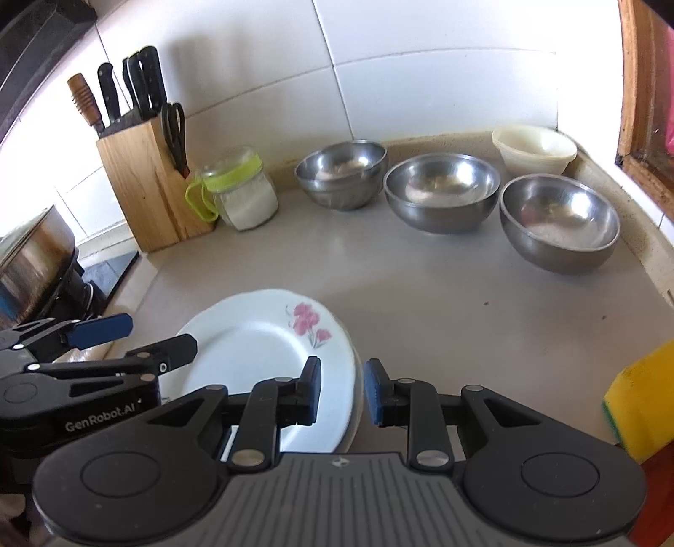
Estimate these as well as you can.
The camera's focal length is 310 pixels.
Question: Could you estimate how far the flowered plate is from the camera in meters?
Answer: 0.228 metres

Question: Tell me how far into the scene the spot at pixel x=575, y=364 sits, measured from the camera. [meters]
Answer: 0.175 metres

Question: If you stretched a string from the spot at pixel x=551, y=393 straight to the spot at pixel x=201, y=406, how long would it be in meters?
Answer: 0.206 metres

